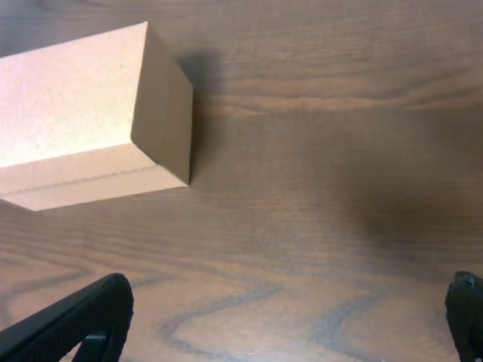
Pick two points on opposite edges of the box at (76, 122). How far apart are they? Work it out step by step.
True size ≈ 15.7 cm
Endpoints: (63, 44), (89, 200)
Size in the image = √((89 - 63)² + (200 - 44)²) = 158 px
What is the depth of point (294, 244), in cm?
29.3
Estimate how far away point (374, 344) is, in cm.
25.0
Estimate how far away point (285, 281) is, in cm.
28.2
